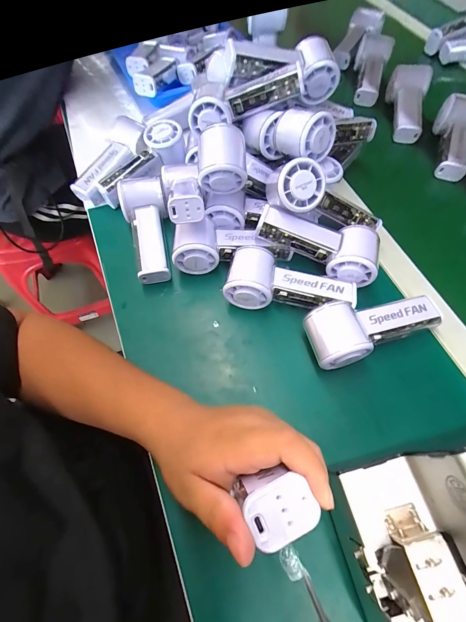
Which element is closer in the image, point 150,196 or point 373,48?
point 150,196

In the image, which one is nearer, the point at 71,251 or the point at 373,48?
the point at 373,48

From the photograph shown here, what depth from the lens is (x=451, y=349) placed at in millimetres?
352

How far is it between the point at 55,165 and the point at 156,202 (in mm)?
331

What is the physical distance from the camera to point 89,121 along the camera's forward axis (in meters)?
0.53

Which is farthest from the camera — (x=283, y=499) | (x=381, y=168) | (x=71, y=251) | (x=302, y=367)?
(x=71, y=251)

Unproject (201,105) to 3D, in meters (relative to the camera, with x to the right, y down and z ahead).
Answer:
(-0.040, -0.262, 0.383)

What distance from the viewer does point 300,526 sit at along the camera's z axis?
16.1 cm

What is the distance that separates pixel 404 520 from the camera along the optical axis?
0.21 m

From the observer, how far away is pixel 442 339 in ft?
1.16

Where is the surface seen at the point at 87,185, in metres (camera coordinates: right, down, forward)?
(-0.213, -0.184, 0.441)

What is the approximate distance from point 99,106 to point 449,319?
590mm

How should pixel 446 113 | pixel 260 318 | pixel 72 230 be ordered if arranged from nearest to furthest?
pixel 260 318 < pixel 446 113 < pixel 72 230

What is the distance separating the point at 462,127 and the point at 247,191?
37.2 centimetres

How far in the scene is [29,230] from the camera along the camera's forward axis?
0.68 metres

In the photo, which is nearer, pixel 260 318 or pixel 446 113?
pixel 260 318

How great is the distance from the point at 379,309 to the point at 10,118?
67.7cm

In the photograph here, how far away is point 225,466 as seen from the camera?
0.18m

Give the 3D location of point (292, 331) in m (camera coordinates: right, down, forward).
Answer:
(0.071, 0.024, 0.355)

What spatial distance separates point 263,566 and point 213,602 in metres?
0.05

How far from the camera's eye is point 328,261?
0.37m

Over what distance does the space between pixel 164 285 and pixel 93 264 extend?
0.57 meters

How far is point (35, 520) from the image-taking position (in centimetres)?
20.8
